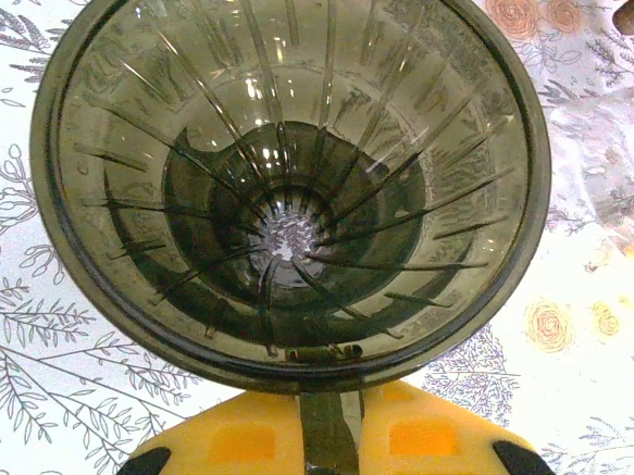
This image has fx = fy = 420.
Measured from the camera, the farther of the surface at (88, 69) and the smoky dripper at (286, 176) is the smoky dripper at (286, 176).
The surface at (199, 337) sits 75 mm from the camera.
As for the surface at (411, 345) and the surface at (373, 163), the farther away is the surface at (373, 163).
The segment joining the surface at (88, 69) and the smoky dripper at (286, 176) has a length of 78 mm.
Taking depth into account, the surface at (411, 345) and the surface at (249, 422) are 32 mm apart.
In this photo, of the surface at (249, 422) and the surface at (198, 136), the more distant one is the surface at (198, 136).
